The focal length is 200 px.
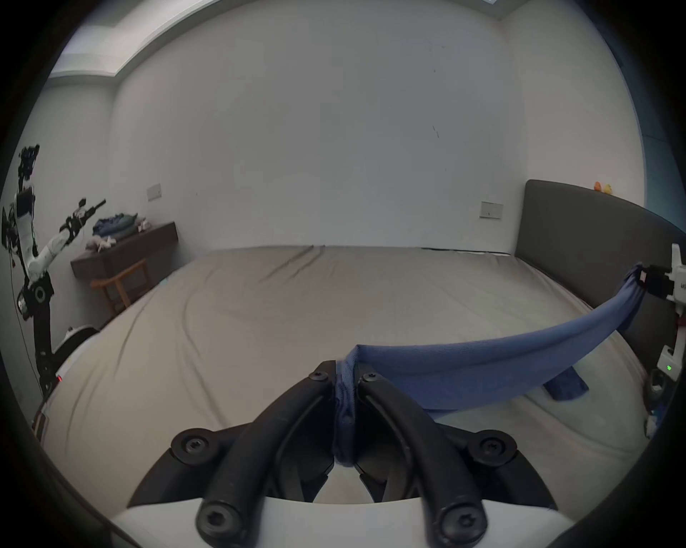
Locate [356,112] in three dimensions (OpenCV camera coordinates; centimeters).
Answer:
(6.5, -78.6, 77.9)

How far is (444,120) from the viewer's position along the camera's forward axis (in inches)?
29.93

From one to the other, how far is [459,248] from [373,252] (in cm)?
53.3

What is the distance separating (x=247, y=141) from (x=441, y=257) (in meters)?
1.162

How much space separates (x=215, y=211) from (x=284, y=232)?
0.448m

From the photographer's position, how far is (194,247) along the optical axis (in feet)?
3.600

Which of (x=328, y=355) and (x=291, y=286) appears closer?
(x=328, y=355)

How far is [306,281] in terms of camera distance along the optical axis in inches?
28.37

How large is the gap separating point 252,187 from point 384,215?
0.713 meters

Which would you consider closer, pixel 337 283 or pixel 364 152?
pixel 337 283

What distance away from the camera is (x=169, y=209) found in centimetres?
98.2

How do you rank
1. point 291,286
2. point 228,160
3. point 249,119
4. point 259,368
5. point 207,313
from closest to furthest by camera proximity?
point 259,368 → point 207,313 → point 291,286 → point 249,119 → point 228,160

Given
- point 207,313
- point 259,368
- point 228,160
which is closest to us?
point 259,368

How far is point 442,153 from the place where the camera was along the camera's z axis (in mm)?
843

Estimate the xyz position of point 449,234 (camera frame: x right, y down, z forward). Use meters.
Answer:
(0.591, -0.228, 1.025)

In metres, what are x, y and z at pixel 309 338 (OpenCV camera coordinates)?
(-0.079, 0.150, 0.458)

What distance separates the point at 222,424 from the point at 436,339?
0.480 metres

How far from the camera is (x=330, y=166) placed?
904mm

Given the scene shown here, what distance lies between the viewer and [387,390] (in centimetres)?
7.7

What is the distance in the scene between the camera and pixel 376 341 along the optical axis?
44.7cm

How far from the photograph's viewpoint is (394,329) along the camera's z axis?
48.3 cm

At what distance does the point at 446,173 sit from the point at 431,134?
0.220 meters

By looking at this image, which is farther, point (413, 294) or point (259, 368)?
point (413, 294)
